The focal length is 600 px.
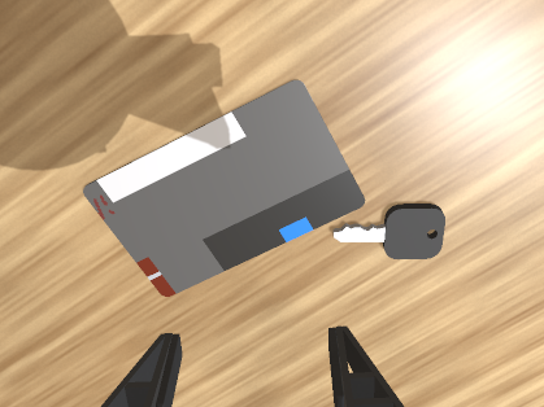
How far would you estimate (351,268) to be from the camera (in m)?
0.23

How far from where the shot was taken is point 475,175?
0.21 metres

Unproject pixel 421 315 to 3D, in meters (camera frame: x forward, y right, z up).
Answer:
(0.241, 0.060, -0.045)

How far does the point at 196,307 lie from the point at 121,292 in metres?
0.03

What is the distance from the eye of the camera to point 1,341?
244mm

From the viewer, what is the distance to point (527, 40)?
0.615ft

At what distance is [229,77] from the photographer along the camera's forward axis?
19.3 cm

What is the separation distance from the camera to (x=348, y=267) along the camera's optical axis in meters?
0.23

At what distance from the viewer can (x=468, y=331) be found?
0.24m

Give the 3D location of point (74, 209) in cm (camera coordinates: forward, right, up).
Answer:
(21.6, -6.9, -0.2)

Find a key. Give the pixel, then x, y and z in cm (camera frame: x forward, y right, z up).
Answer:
(401, 231), at (21.8, 4.8, -1.0)

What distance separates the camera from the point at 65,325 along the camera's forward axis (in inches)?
9.49

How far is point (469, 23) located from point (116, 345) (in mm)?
179

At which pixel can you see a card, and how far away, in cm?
(227, 191), 21.2 cm
